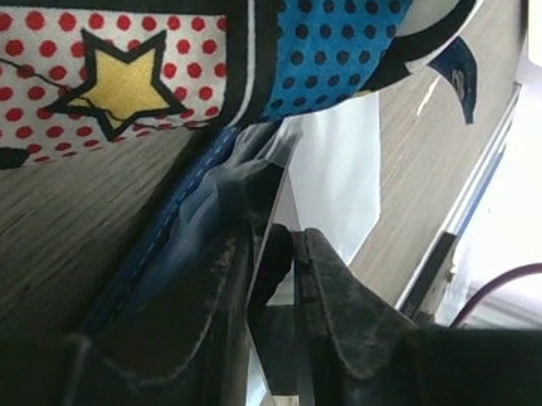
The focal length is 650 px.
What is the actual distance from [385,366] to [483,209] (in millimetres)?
601

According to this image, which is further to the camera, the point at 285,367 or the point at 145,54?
the point at 285,367

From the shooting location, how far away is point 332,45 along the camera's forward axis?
91 millimetres

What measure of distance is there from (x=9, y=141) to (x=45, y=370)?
5.2cm

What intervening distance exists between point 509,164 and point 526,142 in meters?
0.032

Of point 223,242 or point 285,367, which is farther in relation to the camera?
point 285,367

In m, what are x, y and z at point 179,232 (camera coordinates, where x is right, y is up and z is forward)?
(-0.018, -0.005, 0.128)

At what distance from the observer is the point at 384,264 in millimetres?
330

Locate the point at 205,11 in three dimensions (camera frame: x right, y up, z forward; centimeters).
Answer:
(-0.9, 2.5, 8.3)

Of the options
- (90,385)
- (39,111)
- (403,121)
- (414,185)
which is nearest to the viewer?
(90,385)

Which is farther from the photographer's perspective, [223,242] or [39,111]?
[223,242]

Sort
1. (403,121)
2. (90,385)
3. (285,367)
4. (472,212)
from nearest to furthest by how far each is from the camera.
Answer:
(90,385)
(285,367)
(403,121)
(472,212)

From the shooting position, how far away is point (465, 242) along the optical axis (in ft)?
1.806

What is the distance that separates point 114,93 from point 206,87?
12mm

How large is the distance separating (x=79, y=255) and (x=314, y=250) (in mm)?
40

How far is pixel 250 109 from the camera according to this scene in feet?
0.297

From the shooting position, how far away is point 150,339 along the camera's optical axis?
0.258ft

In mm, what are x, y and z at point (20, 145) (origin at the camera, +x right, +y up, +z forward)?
(-31, 7, 80)

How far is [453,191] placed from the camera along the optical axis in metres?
0.444

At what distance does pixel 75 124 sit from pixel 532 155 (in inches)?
24.75

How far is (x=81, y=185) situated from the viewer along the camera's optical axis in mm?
103

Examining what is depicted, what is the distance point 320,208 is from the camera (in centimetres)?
18.2

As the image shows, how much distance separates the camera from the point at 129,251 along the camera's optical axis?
0.123 m
